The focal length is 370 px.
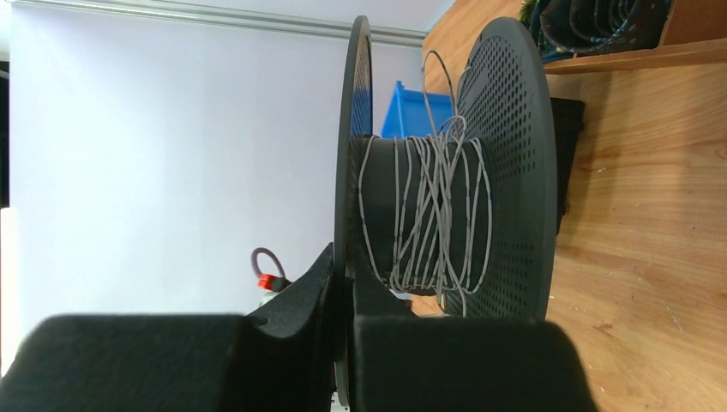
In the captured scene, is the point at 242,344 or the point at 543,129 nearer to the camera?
the point at 242,344

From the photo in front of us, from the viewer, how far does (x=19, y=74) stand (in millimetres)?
834

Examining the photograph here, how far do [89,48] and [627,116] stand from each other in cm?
105.1

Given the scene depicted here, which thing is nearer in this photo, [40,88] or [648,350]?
[648,350]

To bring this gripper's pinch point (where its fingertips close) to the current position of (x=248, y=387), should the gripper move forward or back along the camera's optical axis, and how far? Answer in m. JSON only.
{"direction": "back", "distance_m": 0.111}

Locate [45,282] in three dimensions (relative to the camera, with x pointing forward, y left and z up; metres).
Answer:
(0.872, 0.753, -0.189)

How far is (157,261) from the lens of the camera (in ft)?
2.958

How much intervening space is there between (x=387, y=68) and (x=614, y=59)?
27.99 inches

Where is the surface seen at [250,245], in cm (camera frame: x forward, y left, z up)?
(93.0, 27.6, -10.4)

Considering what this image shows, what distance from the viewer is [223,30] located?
88.3cm

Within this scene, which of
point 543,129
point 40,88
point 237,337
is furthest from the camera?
point 40,88

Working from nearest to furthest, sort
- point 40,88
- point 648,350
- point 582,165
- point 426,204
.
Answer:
point 426,204, point 648,350, point 582,165, point 40,88

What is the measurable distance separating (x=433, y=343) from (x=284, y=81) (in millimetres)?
953

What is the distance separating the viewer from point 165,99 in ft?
2.878

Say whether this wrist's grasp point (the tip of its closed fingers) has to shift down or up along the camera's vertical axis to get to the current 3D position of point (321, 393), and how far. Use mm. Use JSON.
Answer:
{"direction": "down", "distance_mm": 20}

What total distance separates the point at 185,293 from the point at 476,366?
39.86 inches

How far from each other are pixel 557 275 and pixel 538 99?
34.2 centimetres

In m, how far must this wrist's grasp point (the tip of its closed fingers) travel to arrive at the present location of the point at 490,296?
0.065

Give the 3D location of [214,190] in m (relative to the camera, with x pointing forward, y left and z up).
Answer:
(0.908, 0.359, 0.032)

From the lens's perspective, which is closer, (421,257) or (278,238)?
(421,257)

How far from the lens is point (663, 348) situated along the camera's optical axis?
28.7cm

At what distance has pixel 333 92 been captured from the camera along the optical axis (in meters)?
0.929

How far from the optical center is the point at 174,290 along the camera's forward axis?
0.912 m

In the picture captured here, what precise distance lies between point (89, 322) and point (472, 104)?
19.0 cm

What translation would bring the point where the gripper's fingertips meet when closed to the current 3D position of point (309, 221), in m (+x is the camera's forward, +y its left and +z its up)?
(0.797, 0.123, -0.027)

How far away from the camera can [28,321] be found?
873mm

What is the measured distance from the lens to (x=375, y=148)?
0.543ft
